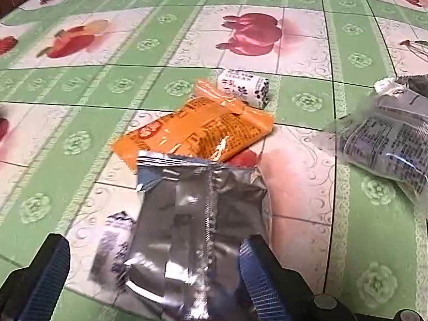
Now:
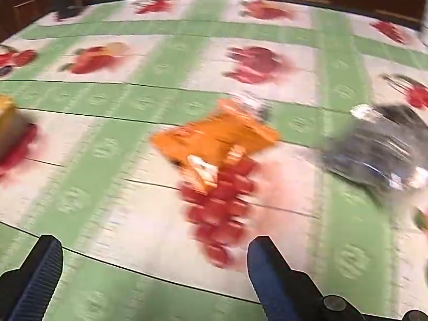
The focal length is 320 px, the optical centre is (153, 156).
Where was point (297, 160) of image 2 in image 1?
[307, 149]
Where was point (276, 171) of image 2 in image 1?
[280, 164]
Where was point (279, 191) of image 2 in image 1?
[284, 191]
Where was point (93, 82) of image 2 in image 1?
[69, 66]
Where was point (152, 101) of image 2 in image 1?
[132, 83]
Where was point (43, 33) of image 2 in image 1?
[25, 18]
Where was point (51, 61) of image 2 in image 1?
[29, 46]
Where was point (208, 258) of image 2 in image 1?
hidden
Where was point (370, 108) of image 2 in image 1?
[395, 81]
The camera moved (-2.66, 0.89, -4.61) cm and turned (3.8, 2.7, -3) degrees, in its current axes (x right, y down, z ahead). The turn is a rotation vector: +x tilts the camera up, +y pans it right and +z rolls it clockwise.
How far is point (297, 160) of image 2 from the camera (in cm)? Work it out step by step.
Match in image 1: (307, 149)
Lens distortion: too large to triangulate
Depth ≈ 22.8 cm
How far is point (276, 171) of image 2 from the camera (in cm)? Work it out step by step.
Match in image 1: (280, 164)
Lens distortion: too large to triangulate
Depth ≈ 22.3 cm
